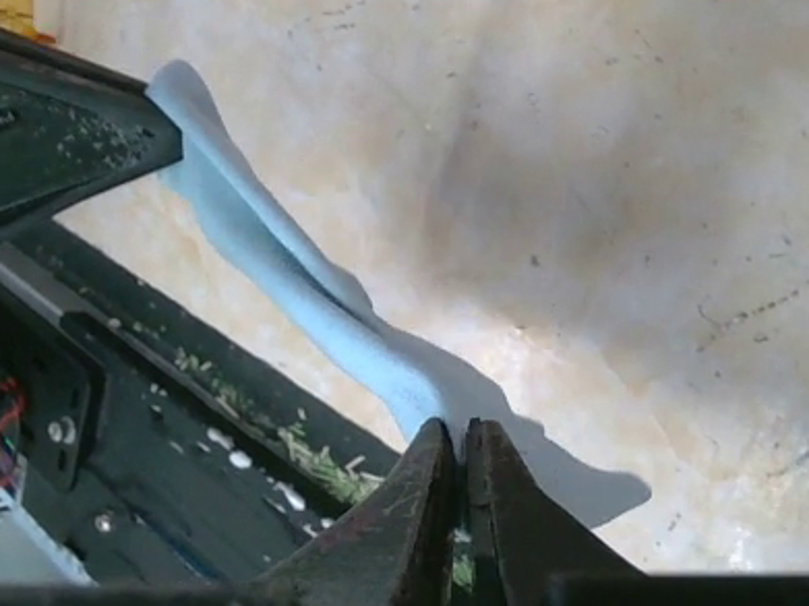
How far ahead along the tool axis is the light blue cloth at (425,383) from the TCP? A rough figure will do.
1 centimeter
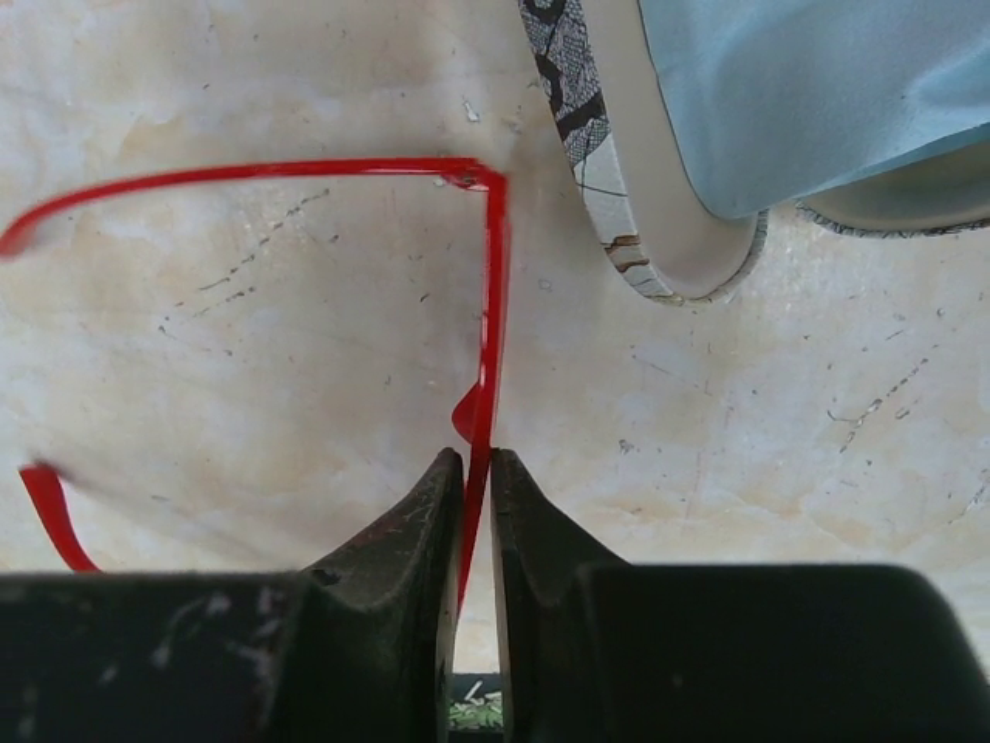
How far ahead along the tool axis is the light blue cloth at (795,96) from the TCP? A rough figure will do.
4 centimeters
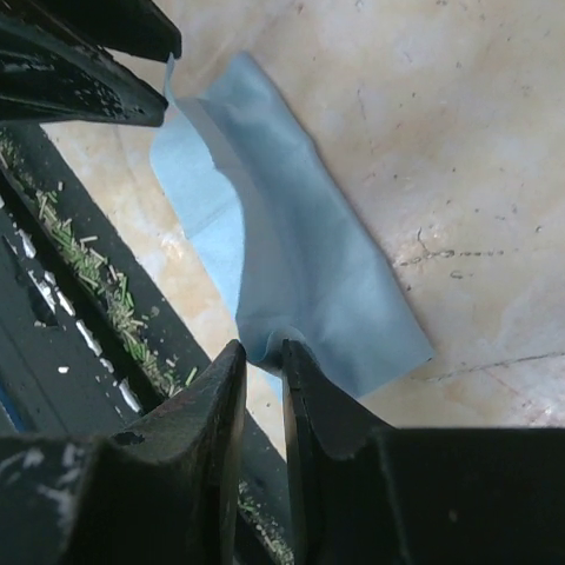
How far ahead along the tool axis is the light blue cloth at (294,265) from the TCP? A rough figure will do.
3 centimeters
